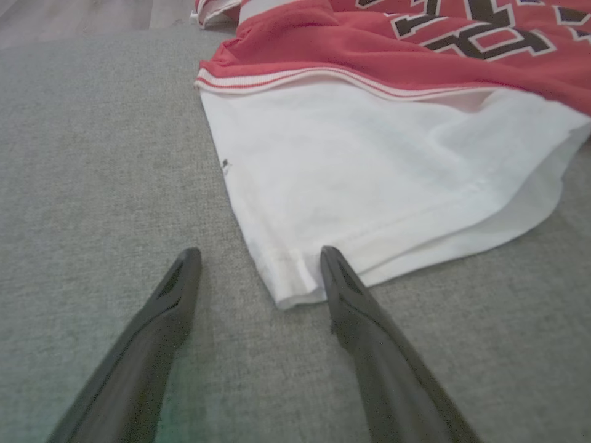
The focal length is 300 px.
(1) depth of the spot at pixel (276, 66)
In millimetres, please. No need to be exact. Answer in JSON.
Solution: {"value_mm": 165}
(2) Give the 3D distance separating the spot at pixel (123, 16) and the spot at pixel (117, 219). In millimetres, please. No need to be exact. Answer in JSON.
Solution: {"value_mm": 1582}
(3) How far away from the viewer does the spot at pixel (123, 16) sit (millimetres)? No need to be exact. Answer in JSON.
Solution: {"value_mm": 1227}
(4) Tell me the distance from the camera to the spot at pixel (558, 248). In millimetres, please. No need to be exact. Answer in JSON.
Solution: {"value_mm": 114}
